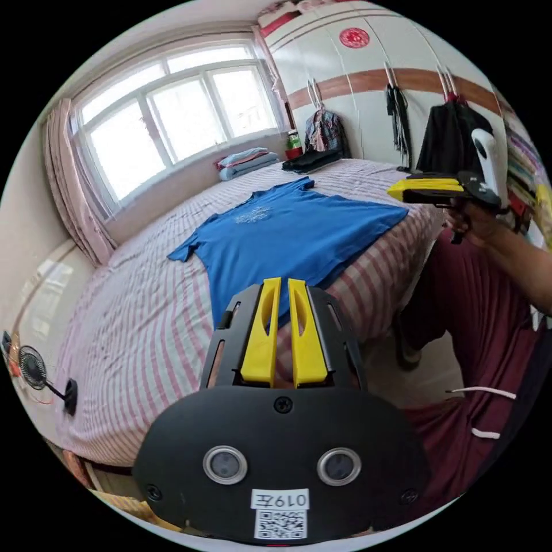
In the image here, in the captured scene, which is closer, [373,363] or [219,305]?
[219,305]

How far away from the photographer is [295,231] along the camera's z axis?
1.566ft

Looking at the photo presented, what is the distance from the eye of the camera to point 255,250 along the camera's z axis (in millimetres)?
472

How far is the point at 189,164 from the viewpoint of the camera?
1729 millimetres

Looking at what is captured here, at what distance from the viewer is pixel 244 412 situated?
0.143 feet

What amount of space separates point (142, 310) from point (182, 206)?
1604 millimetres

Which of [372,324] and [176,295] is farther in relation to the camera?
[176,295]

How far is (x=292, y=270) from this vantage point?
356mm

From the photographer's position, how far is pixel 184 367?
0.28 metres

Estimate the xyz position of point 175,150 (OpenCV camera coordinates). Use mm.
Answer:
(-1527, -1903, 1638)

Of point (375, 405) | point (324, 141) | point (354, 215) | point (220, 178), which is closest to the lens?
point (375, 405)

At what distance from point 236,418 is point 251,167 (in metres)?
2.19

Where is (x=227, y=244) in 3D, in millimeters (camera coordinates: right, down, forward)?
(-178, -126, 552)

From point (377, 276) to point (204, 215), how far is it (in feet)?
3.37

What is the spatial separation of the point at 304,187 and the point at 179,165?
213.3 cm

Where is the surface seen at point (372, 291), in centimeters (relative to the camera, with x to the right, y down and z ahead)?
(20.9, 2.7, 32.3)

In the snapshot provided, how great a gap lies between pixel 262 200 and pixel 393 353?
109.9 cm

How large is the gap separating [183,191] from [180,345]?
2.37m

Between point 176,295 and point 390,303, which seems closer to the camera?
point 390,303

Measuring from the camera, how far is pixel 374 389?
629 millimetres

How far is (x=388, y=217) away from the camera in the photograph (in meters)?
0.38

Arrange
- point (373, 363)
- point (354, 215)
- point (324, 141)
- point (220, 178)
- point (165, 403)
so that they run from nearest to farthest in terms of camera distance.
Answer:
point (165, 403), point (354, 215), point (373, 363), point (324, 141), point (220, 178)

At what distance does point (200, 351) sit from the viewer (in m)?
0.30
